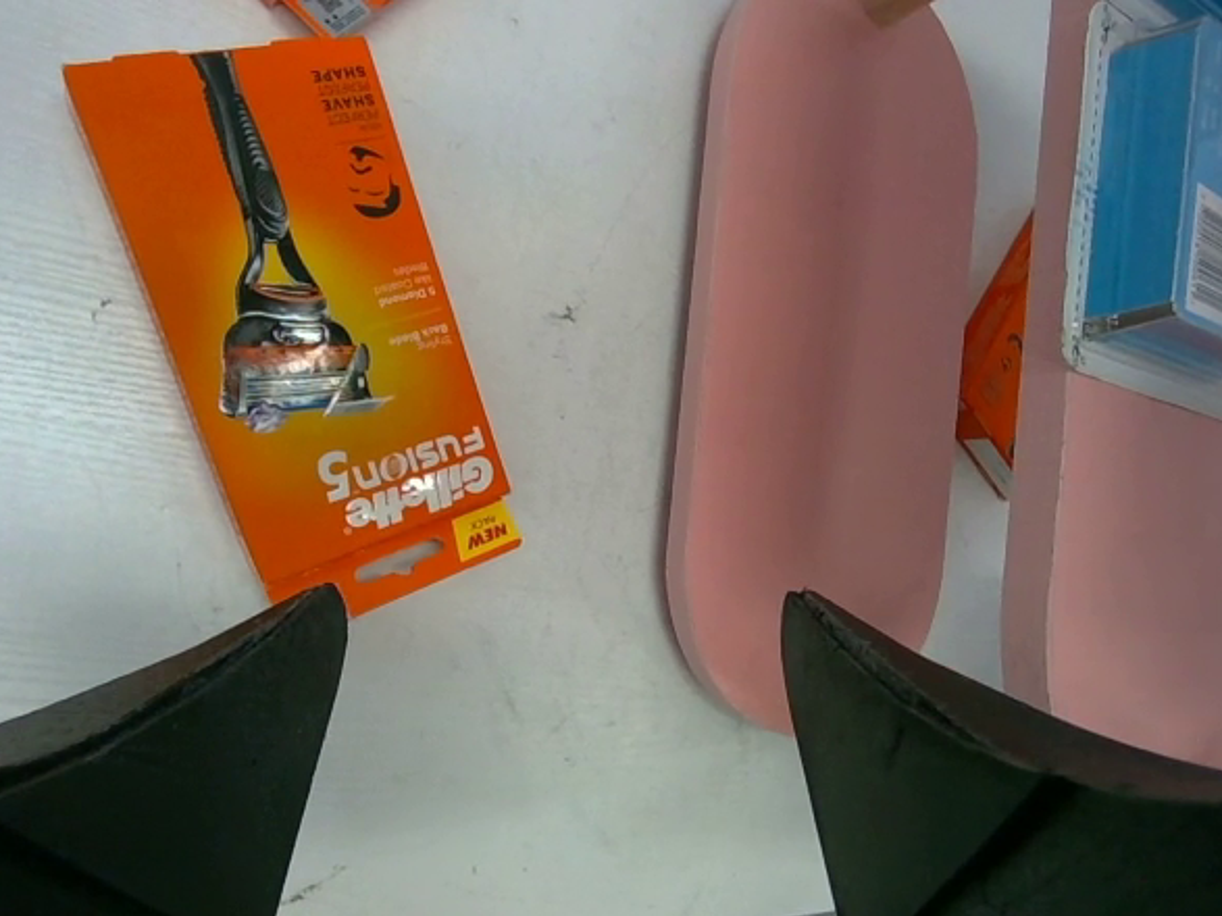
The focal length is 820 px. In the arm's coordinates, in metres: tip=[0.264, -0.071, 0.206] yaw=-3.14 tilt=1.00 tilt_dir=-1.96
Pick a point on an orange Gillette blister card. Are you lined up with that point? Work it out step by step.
Orange Gillette blister card: at (252, 167)
Spot straight below the gripper: (345, 556)
Gap right in the image ≈ -0.034 m
Gap up in the image ≈ 0.132 m
Image right, in the arm's axes = (cos(yaw), sin(yaw)) = (cos(-3.14), sin(-3.14)) = (-1.000, -0.002)
Image up, in the arm's axes = (-sin(yaw), cos(yaw)) = (0.002, -1.000)
Move = gap right × image right + gap up × image up = -0.034 × (-1.000, -0.002) + 0.132 × (0.002, -1.000) = (0.034, -0.132) m
Target = tip + move = (0.264, -0.071) + (0.034, -0.132) = (0.298, -0.203) m
Distance to move = √(0.034² + (-0.132)²) = 0.136 m
Lined up (within 0.02 m)? 0.136 ≥ 0.02, so no
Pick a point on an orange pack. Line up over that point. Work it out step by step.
Orange pack: at (994, 342)
Spot straight below the gripper: (345, 556)
Gap right in the image ≈ 0.375 m
Gap up in the image ≈ 0.119 m
Image right, in the arm's axes = (cos(yaw), sin(yaw)) = (cos(-3.14), sin(-3.14)) = (-1.000, -0.002)
Image up, in the arm's axes = (-sin(yaw), cos(yaw)) = (0.002, -1.000)
Move = gap right × image right + gap up × image up = 0.375 × (-1.000, -0.002) + 0.119 × (0.002, -1.000) = (-0.375, -0.120) m
Target = tip + move = (0.264, -0.071) + (-0.375, -0.120) = (-0.111, -0.191) m
Distance to move = √((-0.375)² + (-0.120)²) = 0.394 m
Lined up before moving (within 0.02 m)? 0.394 ≥ 0.02, so no
